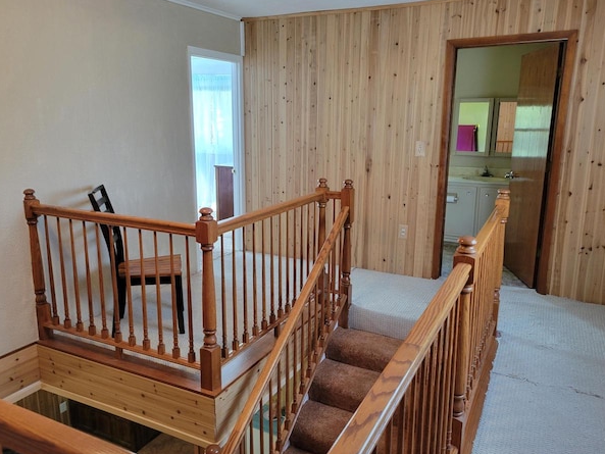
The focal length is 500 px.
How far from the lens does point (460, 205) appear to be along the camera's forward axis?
5.64 meters

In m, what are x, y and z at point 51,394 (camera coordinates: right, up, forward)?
(-2.07, -1.38, 4.08)

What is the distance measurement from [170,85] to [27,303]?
203cm

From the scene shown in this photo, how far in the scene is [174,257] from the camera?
334 centimetres

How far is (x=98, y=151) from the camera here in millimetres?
3522

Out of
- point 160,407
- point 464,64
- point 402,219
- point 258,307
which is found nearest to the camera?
point 160,407

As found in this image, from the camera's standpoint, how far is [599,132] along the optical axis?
361 centimetres

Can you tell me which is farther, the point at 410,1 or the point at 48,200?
the point at 410,1

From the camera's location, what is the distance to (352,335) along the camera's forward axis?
3.52m

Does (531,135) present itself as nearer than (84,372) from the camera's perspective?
No

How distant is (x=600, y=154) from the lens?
363cm

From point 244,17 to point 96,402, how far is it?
141 inches

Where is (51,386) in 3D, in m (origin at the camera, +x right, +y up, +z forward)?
(-1.60, -1.02, 3.16)

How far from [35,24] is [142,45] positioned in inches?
34.4

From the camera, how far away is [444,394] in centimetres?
172

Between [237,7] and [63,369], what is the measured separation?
10.5ft

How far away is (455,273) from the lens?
1.74 m

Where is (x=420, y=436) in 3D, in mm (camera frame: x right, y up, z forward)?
(357, -631, 1498)

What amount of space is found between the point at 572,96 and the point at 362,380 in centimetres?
255

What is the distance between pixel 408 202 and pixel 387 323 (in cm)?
126

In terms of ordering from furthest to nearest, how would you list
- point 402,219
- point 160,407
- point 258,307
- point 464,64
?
point 464,64
point 402,219
point 258,307
point 160,407

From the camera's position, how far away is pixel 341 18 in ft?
14.3

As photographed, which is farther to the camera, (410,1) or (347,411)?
(410,1)
